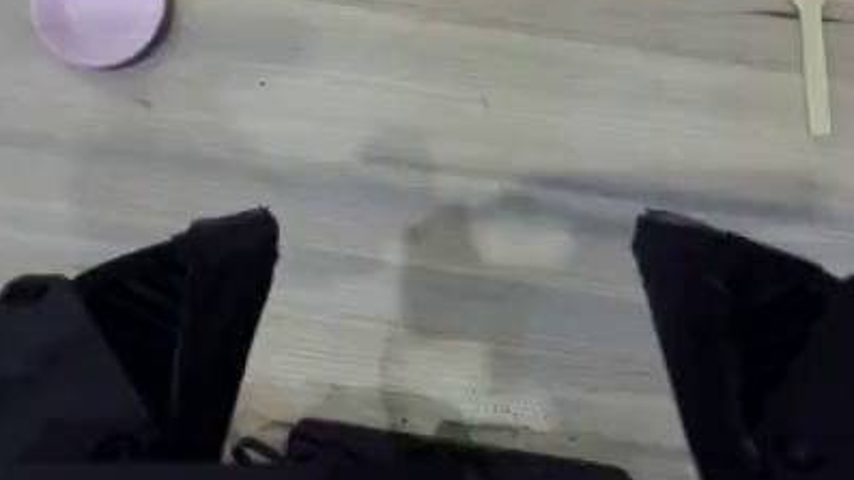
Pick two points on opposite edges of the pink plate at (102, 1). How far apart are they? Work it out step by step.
Physical size ≈ 8.1 cm
Edges: (31, 0), (168, 0)
Apparent size = 168 - 31 = 137 px
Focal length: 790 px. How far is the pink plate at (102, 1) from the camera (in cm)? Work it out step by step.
Distance from the camera = focal length × physical size / apparent size = 790 × 8.1 / 137 = 46.7 cm
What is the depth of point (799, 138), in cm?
46.2
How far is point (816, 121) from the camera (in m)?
0.461
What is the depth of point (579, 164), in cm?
46.4
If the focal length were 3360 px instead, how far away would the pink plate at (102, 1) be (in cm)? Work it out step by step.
Distance from the camera = focal length × physical size / apparent size = 3360 × 8.1 / 137 = 198.7 cm
